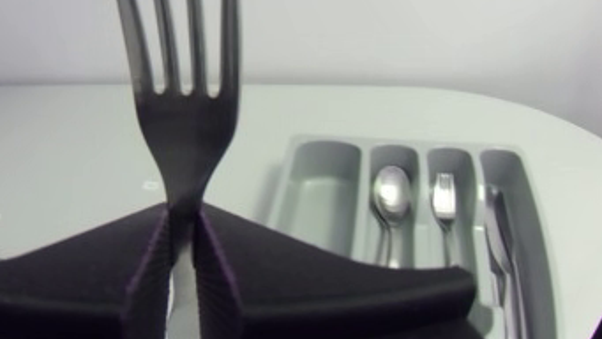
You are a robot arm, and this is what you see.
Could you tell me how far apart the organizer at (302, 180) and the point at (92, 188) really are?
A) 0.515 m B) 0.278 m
B
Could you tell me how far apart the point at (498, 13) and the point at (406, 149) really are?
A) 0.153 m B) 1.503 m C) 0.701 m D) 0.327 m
D
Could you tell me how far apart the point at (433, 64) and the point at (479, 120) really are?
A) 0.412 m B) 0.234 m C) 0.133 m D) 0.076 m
C
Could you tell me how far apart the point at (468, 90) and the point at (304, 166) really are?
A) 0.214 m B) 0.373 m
B
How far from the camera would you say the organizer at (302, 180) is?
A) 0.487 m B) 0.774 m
A
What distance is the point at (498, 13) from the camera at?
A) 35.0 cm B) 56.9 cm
B
